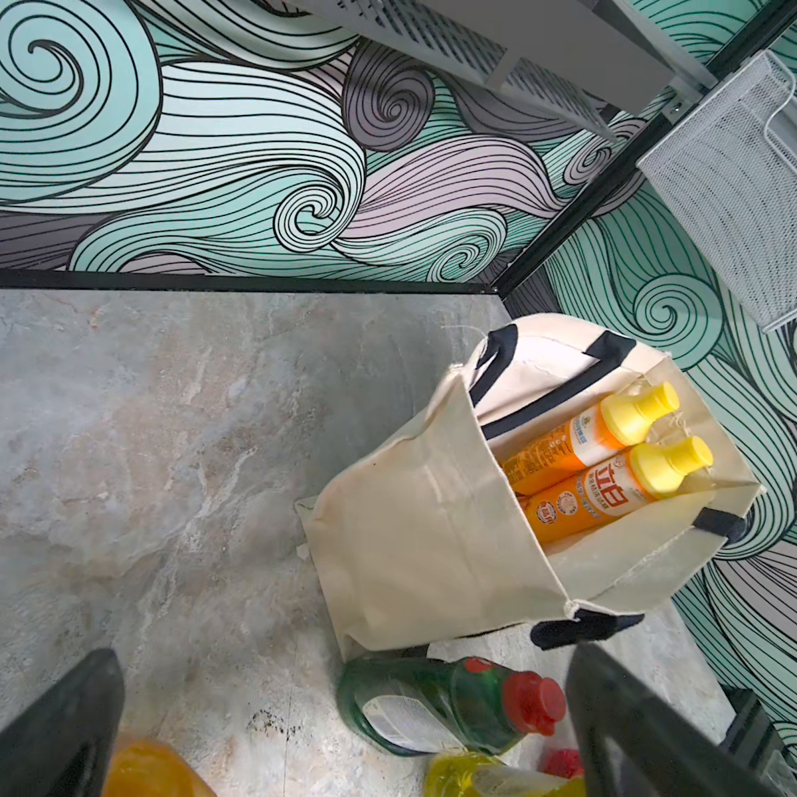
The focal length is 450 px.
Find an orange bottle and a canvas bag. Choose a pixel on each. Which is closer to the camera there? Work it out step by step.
Orange bottle: pixel (606, 427), depth ~ 47.2 cm
Canvas bag: pixel (434, 566), depth ~ 30.7 cm
Comparison: 30.7 < 47.2
Closer: canvas bag
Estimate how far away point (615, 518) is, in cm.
46.9
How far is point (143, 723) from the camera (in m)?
0.329
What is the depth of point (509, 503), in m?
0.253
